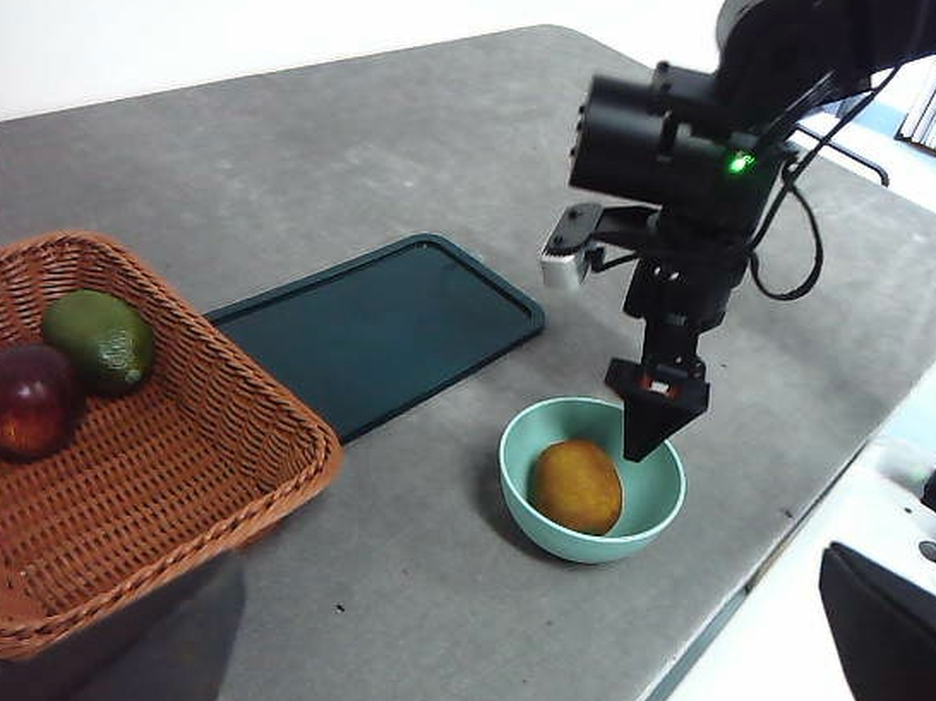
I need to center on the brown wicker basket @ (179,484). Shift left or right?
left
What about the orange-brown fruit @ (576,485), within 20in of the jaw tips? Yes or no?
yes
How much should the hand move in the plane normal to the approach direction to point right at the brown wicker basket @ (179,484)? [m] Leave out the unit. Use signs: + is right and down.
[-0.217, 0.153]
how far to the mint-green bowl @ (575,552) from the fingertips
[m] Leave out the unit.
0.355
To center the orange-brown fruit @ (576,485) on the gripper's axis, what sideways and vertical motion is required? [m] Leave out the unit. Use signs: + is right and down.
[0.025, 0.160]
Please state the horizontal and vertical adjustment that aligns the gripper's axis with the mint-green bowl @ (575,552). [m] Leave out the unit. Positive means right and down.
[0.023, 0.190]
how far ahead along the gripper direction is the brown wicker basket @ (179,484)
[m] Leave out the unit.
0.317
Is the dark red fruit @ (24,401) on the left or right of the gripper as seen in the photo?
left
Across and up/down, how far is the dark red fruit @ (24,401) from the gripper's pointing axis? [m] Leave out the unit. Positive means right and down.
[-0.286, 0.092]
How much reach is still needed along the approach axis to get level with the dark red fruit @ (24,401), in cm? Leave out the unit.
29.9
